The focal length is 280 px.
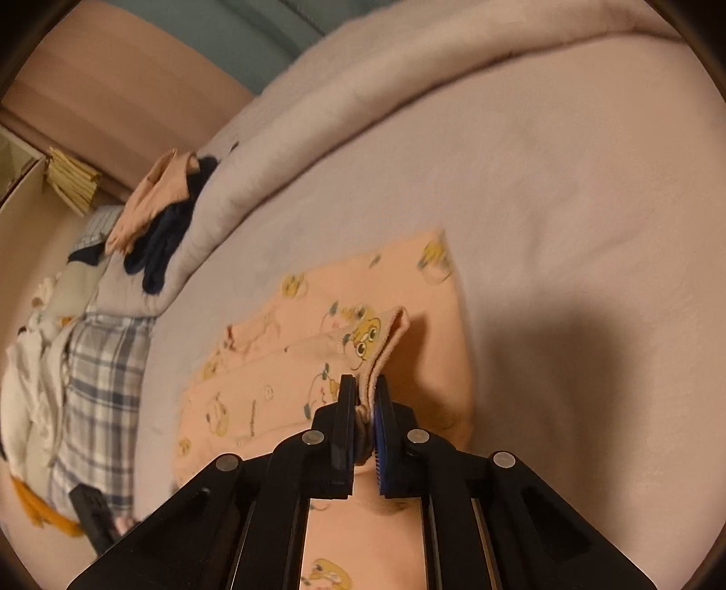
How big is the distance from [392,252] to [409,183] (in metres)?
0.078

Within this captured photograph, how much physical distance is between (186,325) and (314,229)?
340 mm

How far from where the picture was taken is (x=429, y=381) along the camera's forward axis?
13.2 centimetres

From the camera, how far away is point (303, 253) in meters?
0.269

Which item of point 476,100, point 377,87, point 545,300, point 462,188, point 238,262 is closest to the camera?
point 545,300

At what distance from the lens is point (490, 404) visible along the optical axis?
0.383ft

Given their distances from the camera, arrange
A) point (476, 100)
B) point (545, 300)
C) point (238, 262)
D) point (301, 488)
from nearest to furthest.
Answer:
point (301, 488) → point (545, 300) → point (476, 100) → point (238, 262)

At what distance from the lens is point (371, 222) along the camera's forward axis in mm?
224

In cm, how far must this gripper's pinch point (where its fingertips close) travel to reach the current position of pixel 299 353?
8.1

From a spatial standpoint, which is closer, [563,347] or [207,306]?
[563,347]

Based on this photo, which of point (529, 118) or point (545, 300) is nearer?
point (545, 300)

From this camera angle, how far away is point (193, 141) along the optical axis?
0.917 metres

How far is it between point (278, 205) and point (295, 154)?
0.253 feet

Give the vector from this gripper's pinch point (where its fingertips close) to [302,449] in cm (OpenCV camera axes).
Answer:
(-1.8, 0.3, -5.8)

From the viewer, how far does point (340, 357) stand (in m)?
0.171

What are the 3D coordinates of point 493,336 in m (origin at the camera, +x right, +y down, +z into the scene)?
(0.067, 0.014, 0.129)

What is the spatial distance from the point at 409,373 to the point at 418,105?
0.972 ft

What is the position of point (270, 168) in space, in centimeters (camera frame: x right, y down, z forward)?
(-12.7, -19.7, 33.9)

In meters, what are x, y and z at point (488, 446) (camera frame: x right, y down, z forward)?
(0.059, 0.064, 0.109)

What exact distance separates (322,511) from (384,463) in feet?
0.342

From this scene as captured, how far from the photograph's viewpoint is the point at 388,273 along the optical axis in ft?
0.570

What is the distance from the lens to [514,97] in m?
0.174

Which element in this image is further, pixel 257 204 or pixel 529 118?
pixel 257 204

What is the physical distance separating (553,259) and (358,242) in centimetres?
15.0

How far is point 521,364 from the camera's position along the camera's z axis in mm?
115

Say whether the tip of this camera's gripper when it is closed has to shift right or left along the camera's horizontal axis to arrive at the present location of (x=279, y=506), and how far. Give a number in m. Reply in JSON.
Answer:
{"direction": "left", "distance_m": 0.020}

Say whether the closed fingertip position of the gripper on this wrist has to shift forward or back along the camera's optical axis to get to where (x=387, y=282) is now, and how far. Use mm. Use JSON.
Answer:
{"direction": "forward", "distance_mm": 42}
